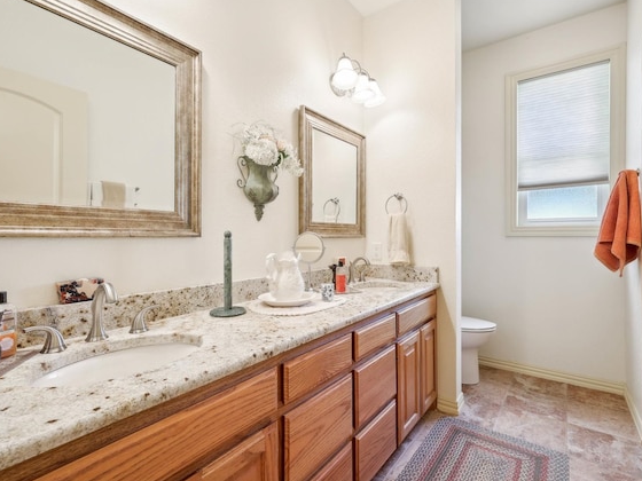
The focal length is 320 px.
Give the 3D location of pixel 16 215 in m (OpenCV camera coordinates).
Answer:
(-0.85, -0.07, 0.93)

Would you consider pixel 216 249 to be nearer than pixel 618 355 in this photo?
Yes

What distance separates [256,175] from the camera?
153cm

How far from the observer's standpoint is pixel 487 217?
8.89 feet

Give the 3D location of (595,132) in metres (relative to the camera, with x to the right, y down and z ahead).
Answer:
(2.07, -0.81, 2.31)

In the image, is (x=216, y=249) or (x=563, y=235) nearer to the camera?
(x=216, y=249)

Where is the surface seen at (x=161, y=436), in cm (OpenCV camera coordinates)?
(-32, 40, 66)

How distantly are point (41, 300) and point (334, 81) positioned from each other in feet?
5.99

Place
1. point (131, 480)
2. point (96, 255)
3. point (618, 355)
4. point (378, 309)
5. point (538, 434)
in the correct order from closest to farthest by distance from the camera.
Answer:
point (131, 480) < point (96, 255) < point (378, 309) < point (538, 434) < point (618, 355)

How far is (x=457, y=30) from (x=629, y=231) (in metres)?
1.62

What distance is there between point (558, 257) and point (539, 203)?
1.51 feet

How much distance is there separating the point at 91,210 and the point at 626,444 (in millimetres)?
2734

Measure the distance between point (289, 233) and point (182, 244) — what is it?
0.62 m

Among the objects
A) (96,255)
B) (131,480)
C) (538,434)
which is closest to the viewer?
(131,480)

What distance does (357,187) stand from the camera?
2.32 m

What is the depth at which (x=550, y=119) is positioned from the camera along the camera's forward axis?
248cm

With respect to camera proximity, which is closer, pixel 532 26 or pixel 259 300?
pixel 259 300

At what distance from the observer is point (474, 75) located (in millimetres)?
2774

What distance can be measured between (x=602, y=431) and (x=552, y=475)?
630 millimetres

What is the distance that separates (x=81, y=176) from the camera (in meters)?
1.05

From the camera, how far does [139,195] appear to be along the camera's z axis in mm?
1185

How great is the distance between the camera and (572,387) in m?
2.31

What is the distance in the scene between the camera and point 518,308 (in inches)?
101
